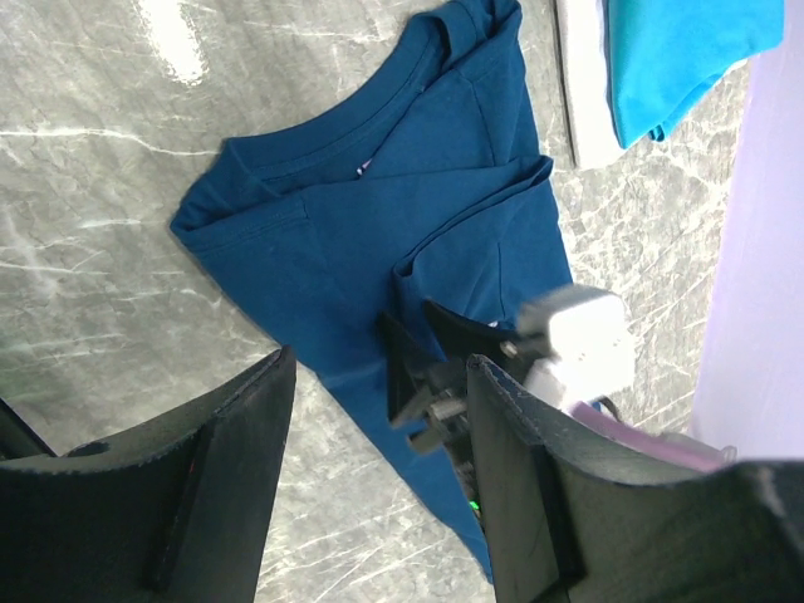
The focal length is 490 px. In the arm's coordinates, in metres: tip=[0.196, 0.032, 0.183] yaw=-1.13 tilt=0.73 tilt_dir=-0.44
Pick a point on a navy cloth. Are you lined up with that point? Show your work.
Navy cloth: at (317, 245)
Spot straight below the gripper: (228, 232)
Offset right in the image ≈ 0.052 m
Offset up in the image ≈ -0.018 m
Image right, in the arm's axes = (cos(yaw), sin(yaw)) = (cos(-1.13), sin(-1.13)) = (0.427, -0.904)
Image up, in the arm's axes = (-sin(yaw), cos(yaw)) = (0.904, 0.427)
Move = offset right · image right + offset up · image up = 0.052 · (0.427, -0.904) + (-0.018) · (0.904, 0.427) = (0.006, -0.055) m
New position = tip + move = (0.196, 0.032) + (0.006, -0.055) = (0.202, -0.023) m
Length of the move = √(0.006² + (-0.055)²) = 0.055 m
Lined up (within 0.02 m)? 0.055 ≥ 0.02, so no
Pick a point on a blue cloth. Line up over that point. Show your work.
Blue cloth: at (671, 47)
Spot straight below the gripper: (228, 232)
Offset right in the image ≈ 0.348 m
Offset up in the image ≈ 0.100 m
Image right, in the arm's axes = (cos(yaw), sin(yaw)) = (cos(-1.13), sin(-1.13)) = (0.427, -0.904)
Image up, in the arm's axes = (-sin(yaw), cos(yaw)) = (0.904, 0.427)
Move = offset right · image right + offset up · image up = 0.348 · (0.427, -0.904) + 0.100 · (0.904, 0.427) = (0.239, -0.272) m
New position = tip + move = (0.196, 0.032) + (0.239, -0.272) = (0.435, -0.240) m
Length of the move = √(0.239² + (-0.272)²) = 0.362 m
Lined up before moving (within 0.02 m)? 0.362 ≥ 0.02, so no
